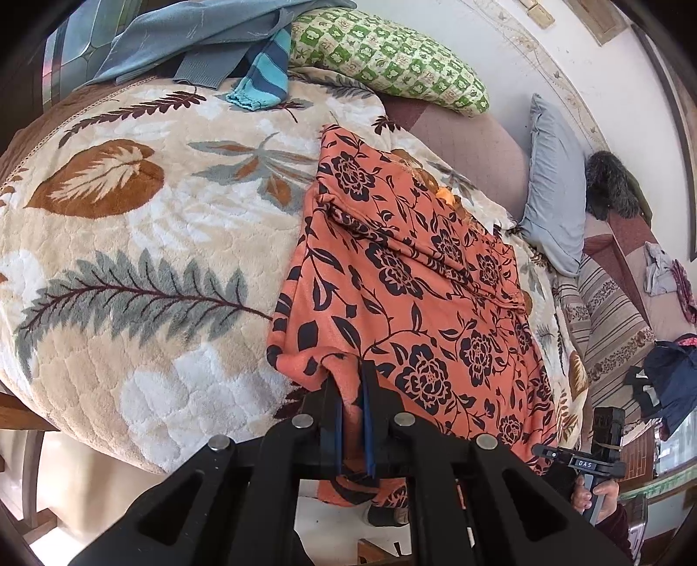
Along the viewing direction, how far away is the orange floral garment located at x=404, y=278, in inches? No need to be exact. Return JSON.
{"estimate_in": 12}

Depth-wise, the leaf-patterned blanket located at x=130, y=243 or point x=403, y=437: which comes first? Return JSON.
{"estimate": "point x=403, y=437"}

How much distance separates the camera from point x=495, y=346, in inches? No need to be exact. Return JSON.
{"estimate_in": 13}

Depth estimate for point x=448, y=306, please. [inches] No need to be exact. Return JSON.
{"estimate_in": 12}

